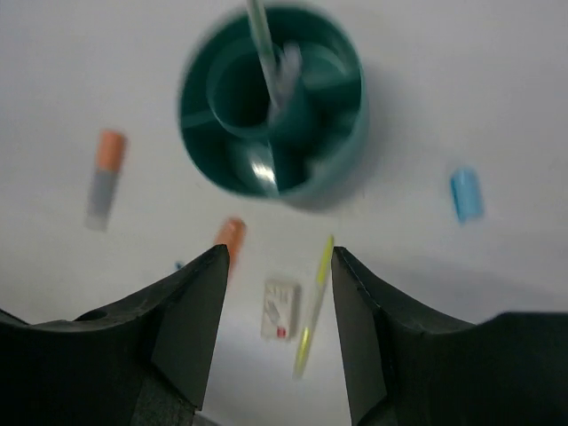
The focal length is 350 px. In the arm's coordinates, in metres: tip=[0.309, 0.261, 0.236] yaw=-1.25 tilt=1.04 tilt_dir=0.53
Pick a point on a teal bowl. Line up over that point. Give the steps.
Teal bowl: at (240, 161)
Spot straight below the gripper: (357, 257)
Gap right in the picture ≈ -0.108 m
Gap up in the picture ≈ 0.093 m
Picture right, in the arm's axes = (cos(yaw), sin(yaw)) = (cos(-1.25), sin(-1.25)) = (0.315, -0.949)
Picture up, in the arm's axes = (-sin(yaw), cos(yaw)) = (0.949, 0.315)
Move = gap right × picture right + gap up × picture up = -0.108 × (0.315, -0.949) + 0.093 × (0.949, 0.315) = (0.054, 0.132) m
New position = tip + move = (0.309, 0.261) + (0.054, 0.132) = (0.363, 0.393) m
Distance to move = √(0.054² + 0.132²) = 0.143 m
Lined up before the move (within 0.02 m)? 0.143 ≥ 0.02, so no
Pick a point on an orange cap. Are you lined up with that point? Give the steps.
Orange cap: at (111, 141)
Spot straight below the gripper: (357, 257)
Gap right in the picture ≈ -0.295 m
Gap up in the picture ≈ 0.139 m
Picture right, in the arm's axes = (cos(yaw), sin(yaw)) = (cos(-1.25), sin(-1.25)) = (0.315, -0.949)
Picture up, in the arm's axes = (-sin(yaw), cos(yaw)) = (0.949, 0.315)
Move = gap right × picture right + gap up × picture up = -0.295 × (0.315, -0.949) + 0.139 × (0.949, 0.315) = (0.039, 0.324) m
New position = tip + move = (0.309, 0.261) + (0.039, 0.324) = (0.348, 0.585) m
Distance to move = √(0.039² + 0.324²) = 0.326 m
Lined up (within 0.02 m)? 0.326 ≥ 0.02, so no
